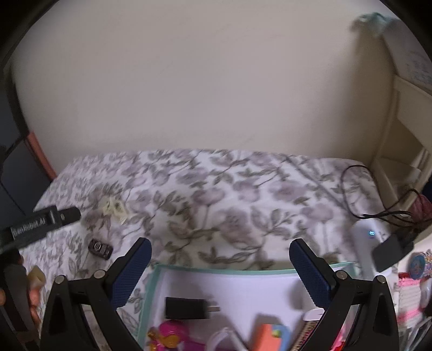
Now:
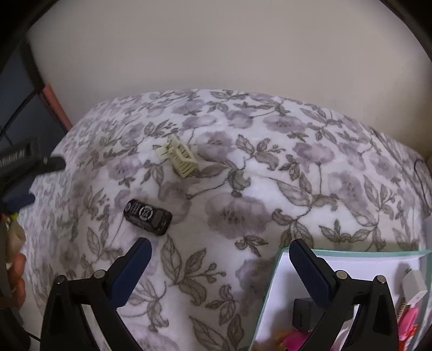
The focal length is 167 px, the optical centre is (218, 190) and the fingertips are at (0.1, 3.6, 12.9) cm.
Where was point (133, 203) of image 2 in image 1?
[92, 241]
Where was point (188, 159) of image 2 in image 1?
[121, 213]
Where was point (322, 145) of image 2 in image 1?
[216, 188]
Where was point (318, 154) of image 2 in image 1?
[210, 196]
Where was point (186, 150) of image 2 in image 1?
[121, 206]
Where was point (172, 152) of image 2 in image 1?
[110, 209]
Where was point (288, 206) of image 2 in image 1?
[176, 239]
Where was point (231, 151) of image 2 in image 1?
[147, 204]
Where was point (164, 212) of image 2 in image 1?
[107, 245]
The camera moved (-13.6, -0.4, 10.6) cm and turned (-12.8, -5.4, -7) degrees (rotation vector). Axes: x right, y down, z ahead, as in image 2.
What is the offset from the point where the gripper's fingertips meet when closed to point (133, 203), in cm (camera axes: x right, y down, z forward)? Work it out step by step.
In image 1: (92, 241)
Lens distortion: too large to triangulate
Depth by eye ~ 19.4 cm
Right of the camera ~ -11.0 cm
Down from the camera ~ 1.8 cm
Offset = (right, down, depth) - fingertips = (-11.0, 1.8, 19.4) - (0.1, 3.6, 12.9) = (-11.1, -1.8, 6.5) cm
Would the fingertips close on that exact spot? no
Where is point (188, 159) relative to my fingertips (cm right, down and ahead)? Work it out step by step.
In image 1: (121, 213)
Lens distortion: too large to triangulate
Depth by eye ~ 21.4 cm
Right of the camera ~ -4.0 cm
Down from the camera ~ -4.0 cm
Offset = (right, down, depth) - fingertips = (-4.0, -4.0, 21.4) - (0.1, 3.6, 12.9) = (-4.1, -7.6, 8.5) cm
Would the fingertips close on that exact spot? no
